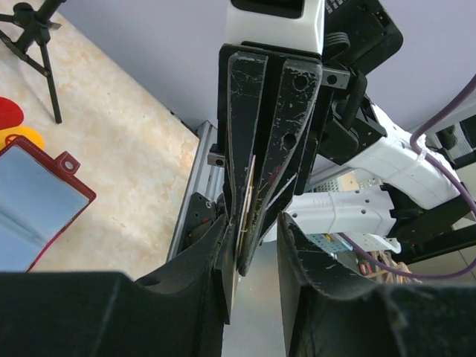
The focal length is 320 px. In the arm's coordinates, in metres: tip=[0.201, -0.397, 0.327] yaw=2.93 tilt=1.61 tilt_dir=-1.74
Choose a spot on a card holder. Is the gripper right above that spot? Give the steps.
Card holder: at (10, 210)
Going straight down, the gripper lands at: (5, 351)
Error right in the image ≈ -0.062 m
Error up in the image ≈ 0.119 m
Image right, in the arm's axes = (cos(yaw), sin(yaw)) = (cos(2.93), sin(2.93)) = (-0.978, 0.210)
Image up, in the arm's axes = (-sin(yaw), cos(yaw)) = (-0.210, -0.978)
Move = error right * image right + error up * image up = -0.062 * (-0.978, 0.210) + 0.119 * (-0.210, -0.978) = (0.036, -0.129) m
Goal = tip + move = (0.201, -0.397) + (0.036, -0.129) = (0.237, -0.526) m
Length of the move = sqrt(0.036^2 + (-0.129)^2) = 0.134 m
Lined up (within 0.02 m)? 0.134 >= 0.02, so no
